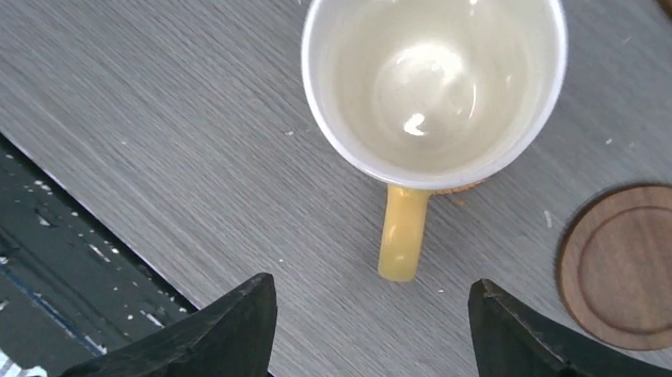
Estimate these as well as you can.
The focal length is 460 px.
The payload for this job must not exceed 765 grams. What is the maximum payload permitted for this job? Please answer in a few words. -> 765 grams
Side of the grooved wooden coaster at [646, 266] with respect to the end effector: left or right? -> right
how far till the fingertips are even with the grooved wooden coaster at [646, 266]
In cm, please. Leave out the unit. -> 5.8
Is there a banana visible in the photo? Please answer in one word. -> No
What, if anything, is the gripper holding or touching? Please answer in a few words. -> Nothing; the gripper is empty.
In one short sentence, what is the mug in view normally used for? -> It is normally used for drinking beverages such as coffee or tea.
